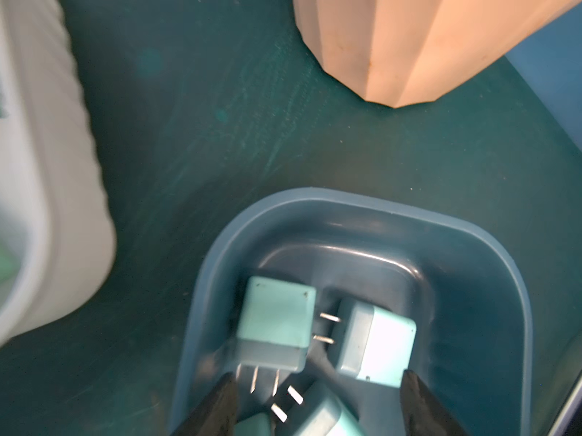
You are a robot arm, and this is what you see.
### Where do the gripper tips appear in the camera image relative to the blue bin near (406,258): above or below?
below

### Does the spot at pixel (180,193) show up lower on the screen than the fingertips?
no

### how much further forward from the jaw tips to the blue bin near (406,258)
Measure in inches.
3.3 in

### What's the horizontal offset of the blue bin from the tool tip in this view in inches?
right 2.4 in

